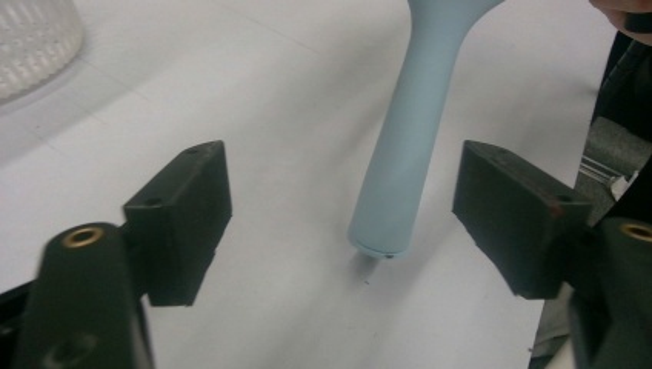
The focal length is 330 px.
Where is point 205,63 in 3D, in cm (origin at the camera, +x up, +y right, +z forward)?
(9.3, -9.2, 25.4)

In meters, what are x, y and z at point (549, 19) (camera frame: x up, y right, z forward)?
(0.181, 0.244, 0.361)

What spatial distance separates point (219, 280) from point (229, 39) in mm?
201

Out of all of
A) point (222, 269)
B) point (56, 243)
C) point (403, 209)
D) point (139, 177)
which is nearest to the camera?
point (56, 243)

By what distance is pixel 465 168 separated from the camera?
0.106 m

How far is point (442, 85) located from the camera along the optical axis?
0.142 meters

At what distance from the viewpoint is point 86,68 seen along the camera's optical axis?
238 millimetres

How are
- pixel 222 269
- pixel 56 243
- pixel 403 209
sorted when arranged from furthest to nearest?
pixel 222 269
pixel 403 209
pixel 56 243

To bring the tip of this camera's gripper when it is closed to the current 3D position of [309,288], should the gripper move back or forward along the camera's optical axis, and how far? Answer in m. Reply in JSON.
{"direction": "forward", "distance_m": 0.064}

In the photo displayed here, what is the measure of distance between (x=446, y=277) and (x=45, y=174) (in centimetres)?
23.4

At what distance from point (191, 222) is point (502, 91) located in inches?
11.10

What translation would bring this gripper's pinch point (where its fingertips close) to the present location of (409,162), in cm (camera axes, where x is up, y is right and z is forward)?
(0.5, 3.1, 3.7)

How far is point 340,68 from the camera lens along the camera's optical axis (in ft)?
0.885

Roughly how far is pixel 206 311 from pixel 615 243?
157 millimetres

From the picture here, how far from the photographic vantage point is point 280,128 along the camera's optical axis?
0.228 m

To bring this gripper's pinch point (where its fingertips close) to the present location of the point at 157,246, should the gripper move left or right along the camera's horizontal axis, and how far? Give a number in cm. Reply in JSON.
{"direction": "left", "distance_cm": 4.2}

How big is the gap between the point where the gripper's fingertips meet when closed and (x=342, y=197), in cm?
9.7

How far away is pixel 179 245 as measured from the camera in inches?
2.97

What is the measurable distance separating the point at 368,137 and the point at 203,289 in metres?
0.141

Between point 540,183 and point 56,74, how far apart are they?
0.294 meters

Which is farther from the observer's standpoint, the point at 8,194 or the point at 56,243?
the point at 8,194

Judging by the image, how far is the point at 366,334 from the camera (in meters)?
0.163

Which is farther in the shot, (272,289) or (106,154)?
(106,154)

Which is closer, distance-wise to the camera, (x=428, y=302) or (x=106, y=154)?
(x=428, y=302)

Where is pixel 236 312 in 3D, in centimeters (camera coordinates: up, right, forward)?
(-6.2, -4.4, 16.1)

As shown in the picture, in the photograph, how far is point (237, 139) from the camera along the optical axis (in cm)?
21.9

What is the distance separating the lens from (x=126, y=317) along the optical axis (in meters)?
0.052
